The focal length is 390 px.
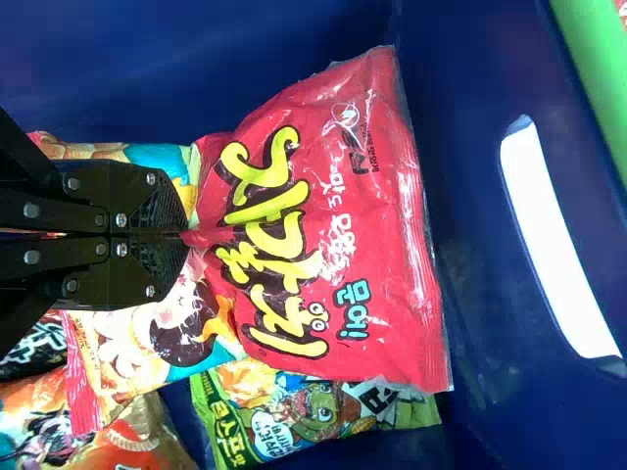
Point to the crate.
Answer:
(459,255)

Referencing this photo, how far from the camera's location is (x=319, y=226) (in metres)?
0.17

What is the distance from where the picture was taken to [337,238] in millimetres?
171

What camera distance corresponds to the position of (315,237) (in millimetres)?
170

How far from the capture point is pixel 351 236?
0.562ft

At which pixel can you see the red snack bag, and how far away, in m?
[313, 235], 0.170 m
